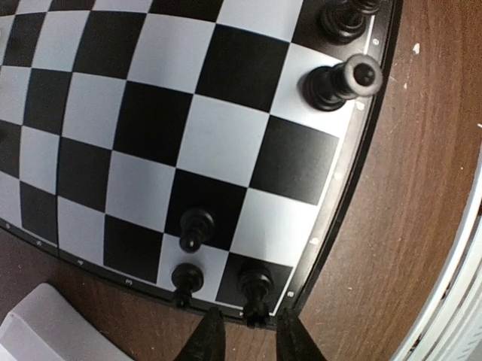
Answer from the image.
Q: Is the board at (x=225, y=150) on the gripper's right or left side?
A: left
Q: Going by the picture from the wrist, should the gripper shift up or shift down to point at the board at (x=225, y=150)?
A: up
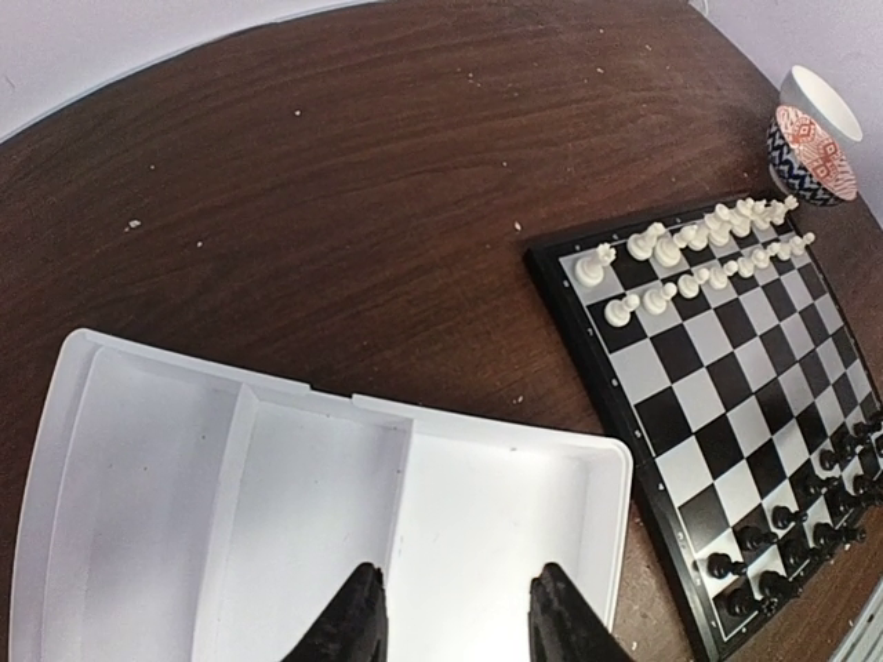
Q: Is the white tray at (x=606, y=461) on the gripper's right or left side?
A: right
